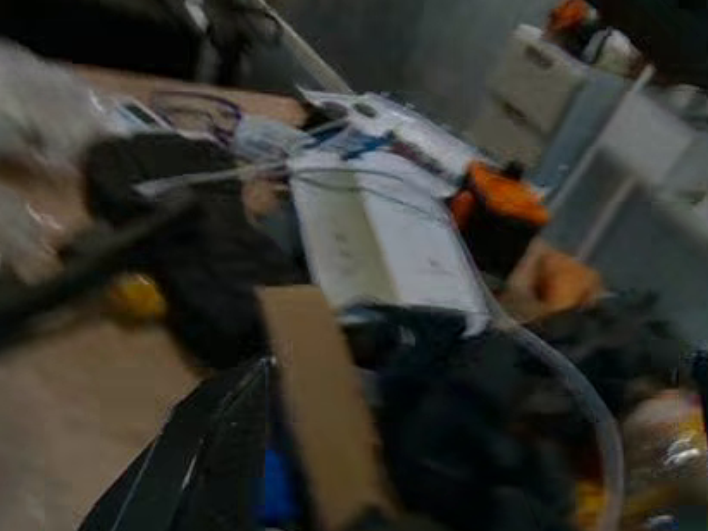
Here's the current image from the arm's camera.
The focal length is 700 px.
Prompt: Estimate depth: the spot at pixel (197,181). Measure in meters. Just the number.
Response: 0.512

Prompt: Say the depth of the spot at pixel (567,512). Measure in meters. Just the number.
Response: 0.301

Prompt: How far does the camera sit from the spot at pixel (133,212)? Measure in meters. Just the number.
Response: 0.466

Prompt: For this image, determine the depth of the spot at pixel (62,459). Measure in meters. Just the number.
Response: 0.345

